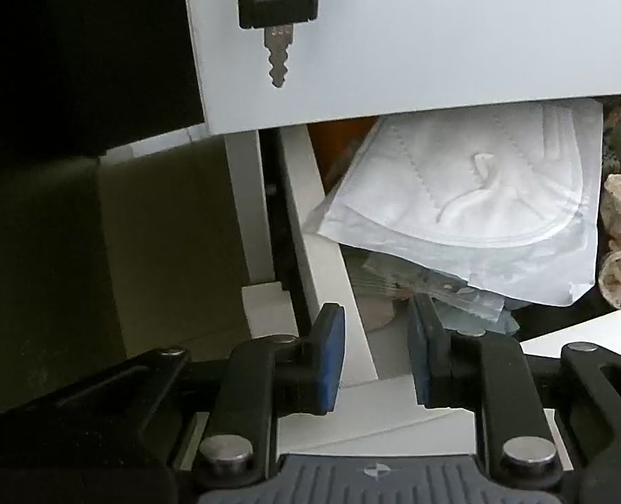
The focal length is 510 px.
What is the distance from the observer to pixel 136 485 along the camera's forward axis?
2.31 inches

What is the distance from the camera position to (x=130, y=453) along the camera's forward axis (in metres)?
0.065

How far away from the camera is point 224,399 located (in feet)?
0.269

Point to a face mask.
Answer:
(474, 200)

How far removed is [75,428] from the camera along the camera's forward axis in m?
0.069

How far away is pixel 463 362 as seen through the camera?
0.337ft

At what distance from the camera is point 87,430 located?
0.069 meters

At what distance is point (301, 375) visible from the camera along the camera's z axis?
10.3 cm

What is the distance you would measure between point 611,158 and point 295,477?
28.3cm

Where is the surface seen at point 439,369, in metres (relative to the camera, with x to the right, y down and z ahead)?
(0.026, 0.025, 0.102)

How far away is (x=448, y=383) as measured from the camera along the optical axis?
10.0 centimetres

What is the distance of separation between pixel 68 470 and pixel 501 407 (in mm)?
65

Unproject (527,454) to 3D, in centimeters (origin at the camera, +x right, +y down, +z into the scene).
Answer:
(2.8, 2.8, 6.0)

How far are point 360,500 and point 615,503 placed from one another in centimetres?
3.1

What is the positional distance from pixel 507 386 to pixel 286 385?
44mm
